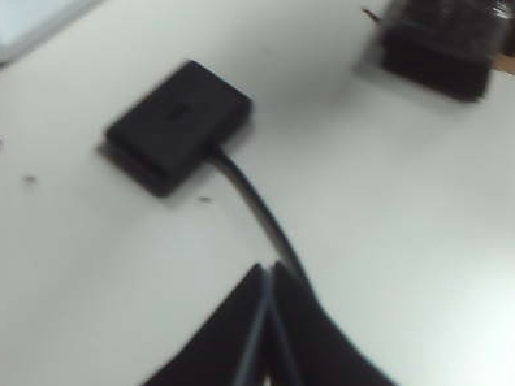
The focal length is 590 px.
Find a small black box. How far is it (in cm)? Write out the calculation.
Location: (168, 134)
Opposite edges: (127, 172), (222, 81)
Span in pixels = √((222 - 127)² + (172 - 81)²) = 132 px
Actual span ≈ 7.7 cm
Depth = focal length × actual span / span in pixels = 590 × 7.7 / 132 = 34.4 cm
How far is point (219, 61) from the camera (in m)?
0.388
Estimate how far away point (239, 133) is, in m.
0.358
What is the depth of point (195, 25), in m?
0.404
